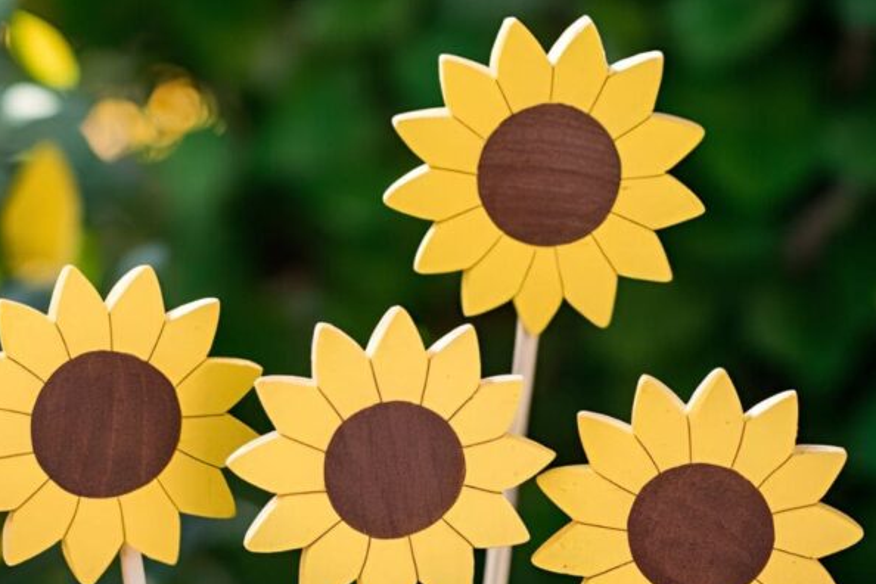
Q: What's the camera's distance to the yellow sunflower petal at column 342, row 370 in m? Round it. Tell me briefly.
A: Close to 0.56 m.
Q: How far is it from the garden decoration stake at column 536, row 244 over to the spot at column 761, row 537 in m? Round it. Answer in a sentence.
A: I get 0.10 m.
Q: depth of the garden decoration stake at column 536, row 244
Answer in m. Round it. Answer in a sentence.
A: I'd estimate 0.61 m.
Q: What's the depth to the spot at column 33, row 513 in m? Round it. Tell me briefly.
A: Roughly 0.57 m from the viewpoint.
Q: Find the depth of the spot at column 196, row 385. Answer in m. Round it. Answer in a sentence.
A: It's 0.58 m away.
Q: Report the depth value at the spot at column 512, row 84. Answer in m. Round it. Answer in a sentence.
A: I'd estimate 0.59 m.
